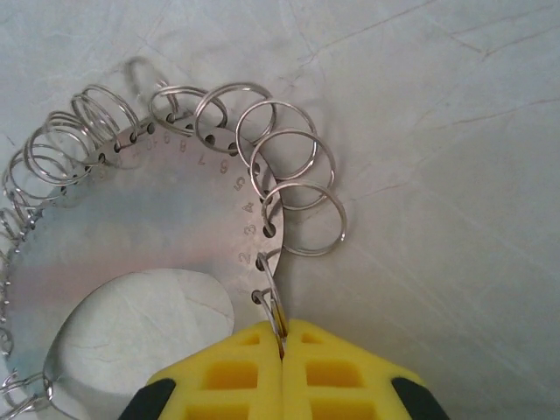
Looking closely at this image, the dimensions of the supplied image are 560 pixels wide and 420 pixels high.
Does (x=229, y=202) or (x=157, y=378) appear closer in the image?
(x=157, y=378)

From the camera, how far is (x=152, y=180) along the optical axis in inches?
4.83

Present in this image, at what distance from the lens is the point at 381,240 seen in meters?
0.087

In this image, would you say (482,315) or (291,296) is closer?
(482,315)

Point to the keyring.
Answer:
(71, 179)

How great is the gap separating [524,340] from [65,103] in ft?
0.589

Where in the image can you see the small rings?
(297,210)

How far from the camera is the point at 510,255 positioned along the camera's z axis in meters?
0.074

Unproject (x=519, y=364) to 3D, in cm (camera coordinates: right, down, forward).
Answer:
(5.3, 3.3, 7.4)

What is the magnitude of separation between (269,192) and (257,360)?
1.80 inches

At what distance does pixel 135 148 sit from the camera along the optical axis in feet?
0.414

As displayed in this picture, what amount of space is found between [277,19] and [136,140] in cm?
6.6

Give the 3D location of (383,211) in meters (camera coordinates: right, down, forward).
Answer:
(0.027, 0.000, 0.086)

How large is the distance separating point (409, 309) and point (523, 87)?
55mm

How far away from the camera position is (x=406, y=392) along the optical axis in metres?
0.059

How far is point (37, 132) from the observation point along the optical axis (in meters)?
0.156

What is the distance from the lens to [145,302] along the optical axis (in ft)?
0.428

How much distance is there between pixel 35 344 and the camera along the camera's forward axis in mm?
167

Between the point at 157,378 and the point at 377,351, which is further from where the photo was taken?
the point at 377,351
